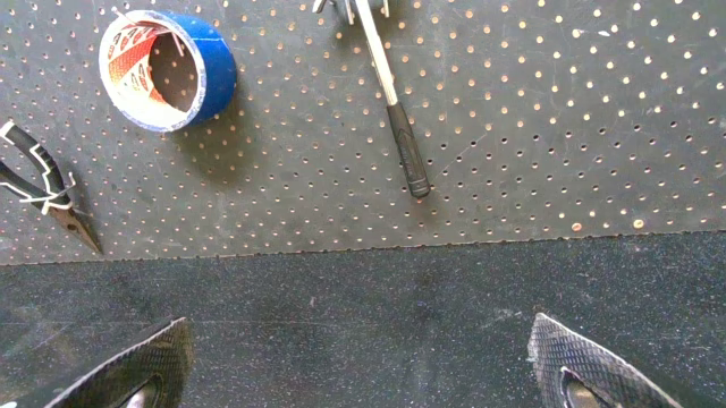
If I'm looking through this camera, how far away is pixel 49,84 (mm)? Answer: Around 362 millimetres.
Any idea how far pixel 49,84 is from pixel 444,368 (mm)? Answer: It's about 445 millimetres.
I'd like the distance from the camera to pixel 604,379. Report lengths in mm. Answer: About 71 millimetres from the camera.
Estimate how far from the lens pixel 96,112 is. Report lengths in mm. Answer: 369 millimetres.
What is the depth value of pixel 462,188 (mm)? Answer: I'd estimate 346 millimetres.
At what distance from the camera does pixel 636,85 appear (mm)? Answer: Somewhere near 285 millimetres.
